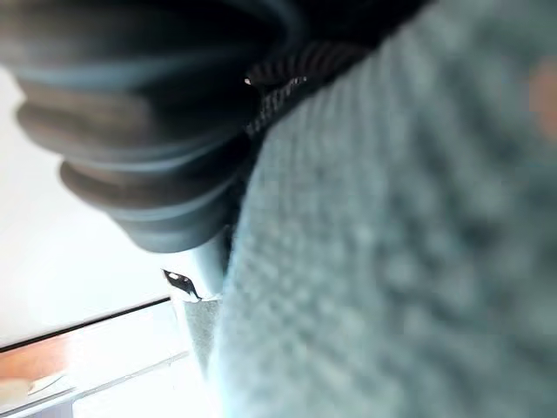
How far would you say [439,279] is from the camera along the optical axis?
0.044 meters

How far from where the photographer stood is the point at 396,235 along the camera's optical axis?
0.044 meters

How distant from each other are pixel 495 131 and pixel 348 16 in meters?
0.035

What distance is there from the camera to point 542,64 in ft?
0.119

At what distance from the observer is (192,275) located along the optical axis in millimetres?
73

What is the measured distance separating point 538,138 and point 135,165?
6.1 cm

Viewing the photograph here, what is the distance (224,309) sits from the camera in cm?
6.8

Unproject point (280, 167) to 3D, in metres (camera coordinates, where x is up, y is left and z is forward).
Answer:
(0.013, -0.003, 0.064)

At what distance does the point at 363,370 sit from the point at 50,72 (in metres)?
0.063

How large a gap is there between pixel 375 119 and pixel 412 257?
2.5 cm

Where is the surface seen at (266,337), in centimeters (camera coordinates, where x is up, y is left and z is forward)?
(-2.3, 0.0, 5.6)

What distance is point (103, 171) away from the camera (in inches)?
1.97

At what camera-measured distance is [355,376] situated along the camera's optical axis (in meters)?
0.042

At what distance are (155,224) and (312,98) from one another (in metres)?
0.044

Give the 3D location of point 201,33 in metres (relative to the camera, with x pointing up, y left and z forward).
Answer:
(0.027, 0.009, 0.040)

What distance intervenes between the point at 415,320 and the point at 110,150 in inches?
2.15

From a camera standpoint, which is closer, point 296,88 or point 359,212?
point 359,212

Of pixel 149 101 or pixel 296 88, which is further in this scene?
pixel 296 88

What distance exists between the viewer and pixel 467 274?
46 mm

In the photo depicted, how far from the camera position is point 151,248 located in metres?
0.065

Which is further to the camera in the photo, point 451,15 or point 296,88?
point 296,88
